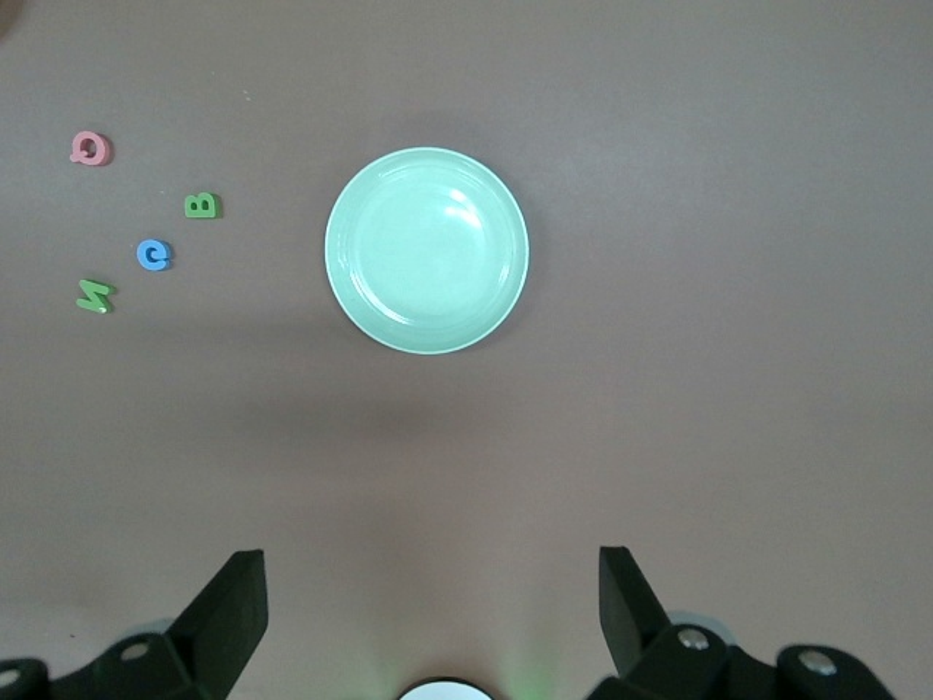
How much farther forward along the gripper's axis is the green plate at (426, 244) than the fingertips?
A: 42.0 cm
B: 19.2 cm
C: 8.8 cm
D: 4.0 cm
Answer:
A
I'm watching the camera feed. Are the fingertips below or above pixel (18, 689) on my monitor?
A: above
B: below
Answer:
A
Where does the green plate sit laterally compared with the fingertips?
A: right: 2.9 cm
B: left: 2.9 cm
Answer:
B
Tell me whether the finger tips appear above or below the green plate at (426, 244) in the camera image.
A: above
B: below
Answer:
B
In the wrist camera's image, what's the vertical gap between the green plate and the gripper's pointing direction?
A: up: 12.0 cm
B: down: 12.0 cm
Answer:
A
